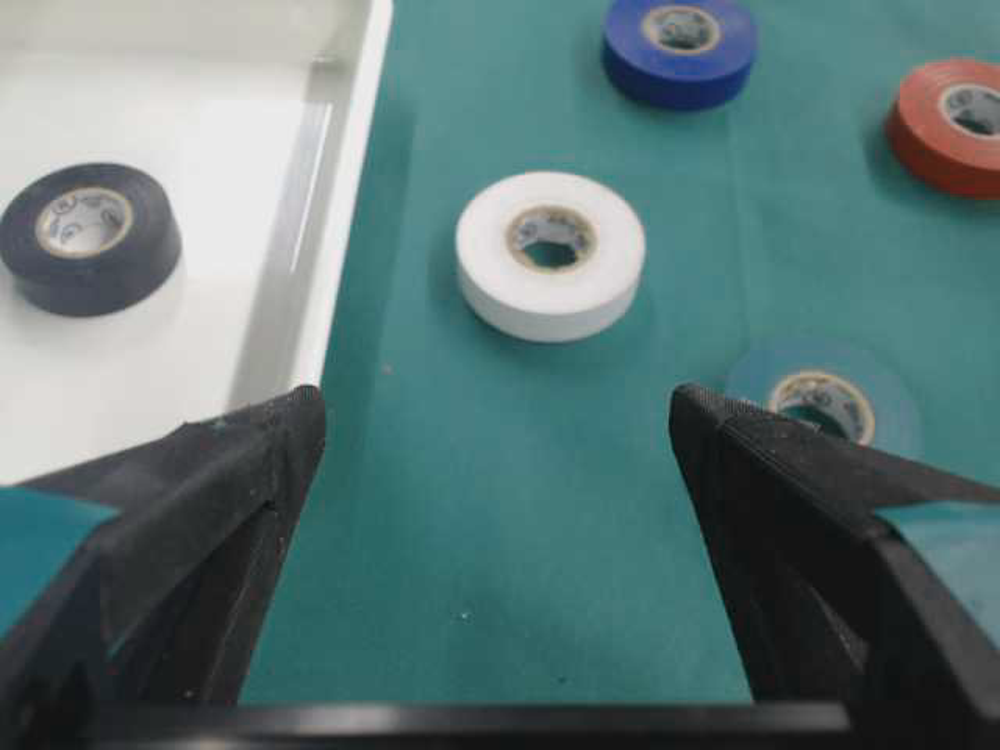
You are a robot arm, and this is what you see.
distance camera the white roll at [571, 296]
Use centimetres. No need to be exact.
38
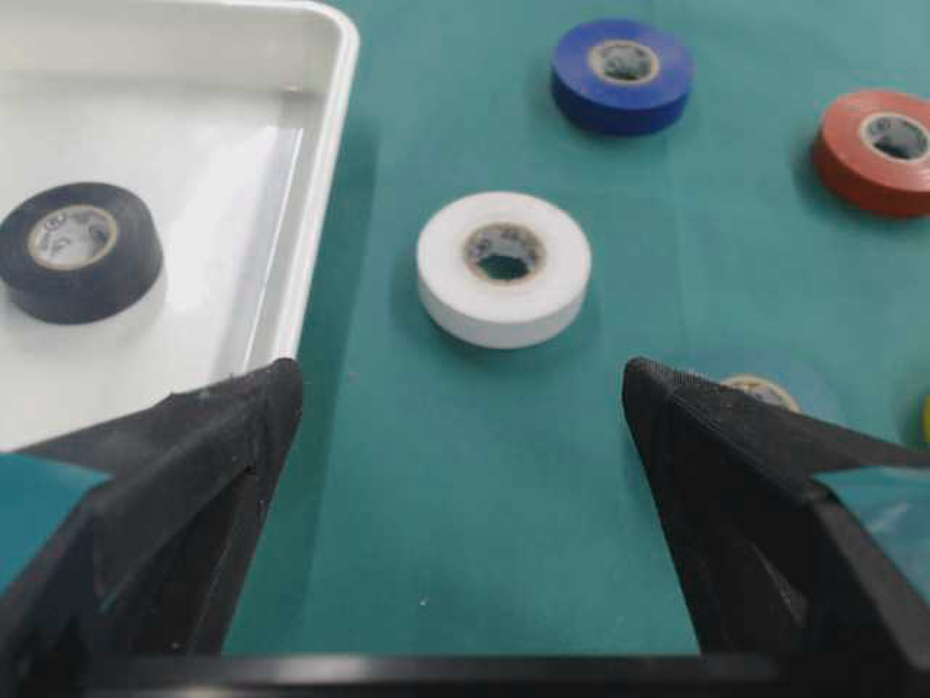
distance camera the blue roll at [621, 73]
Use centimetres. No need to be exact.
49
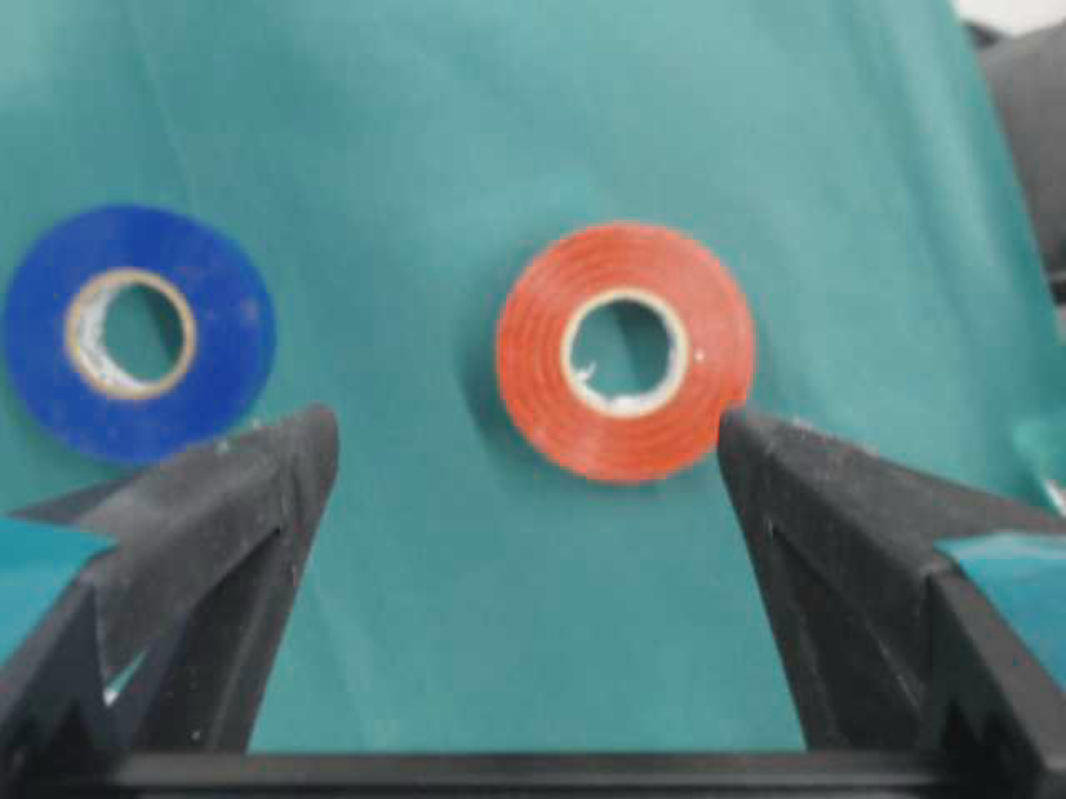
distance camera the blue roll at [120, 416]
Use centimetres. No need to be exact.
31
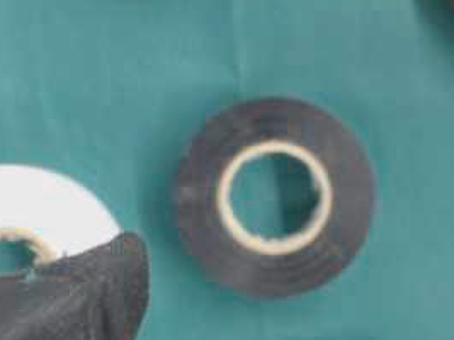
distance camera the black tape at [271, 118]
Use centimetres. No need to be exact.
36
